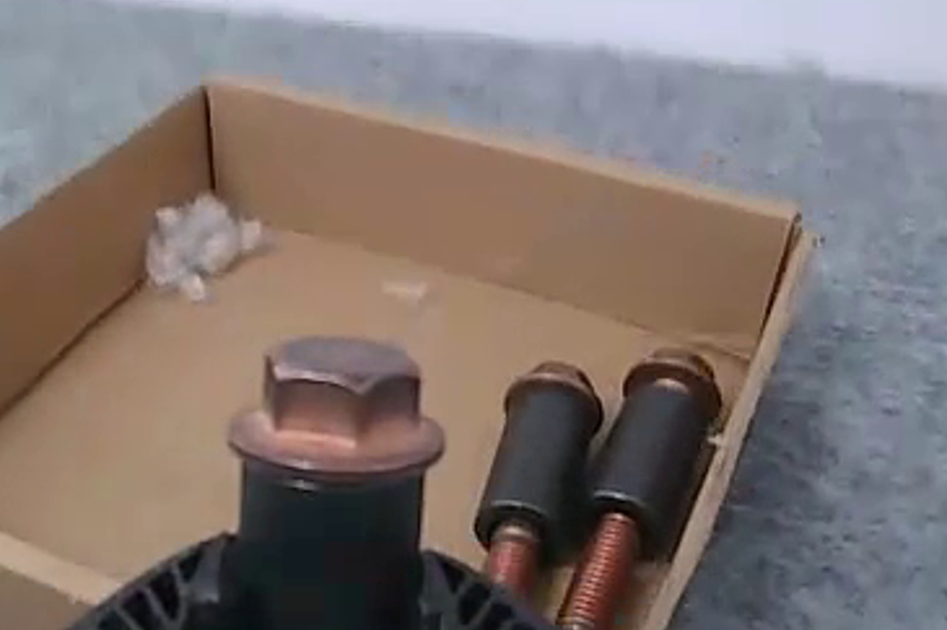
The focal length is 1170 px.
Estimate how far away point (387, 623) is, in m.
0.12
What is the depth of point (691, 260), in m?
0.29
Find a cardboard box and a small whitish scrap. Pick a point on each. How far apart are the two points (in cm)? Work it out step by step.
Cardboard box: pixel (11, 449), depth ~ 27.9 cm
Small whitish scrap: pixel (195, 242), depth ~ 32.2 cm
Gap across the image ~ 6.5 cm
Depth gap = 32.2 - 27.9 = 4.3 cm
Total distance = sqrt(gap across the image**2 + depth gap**2) = sqrt(6.5**2 + 4.3**2) = 7.8 cm
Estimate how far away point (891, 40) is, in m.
0.40
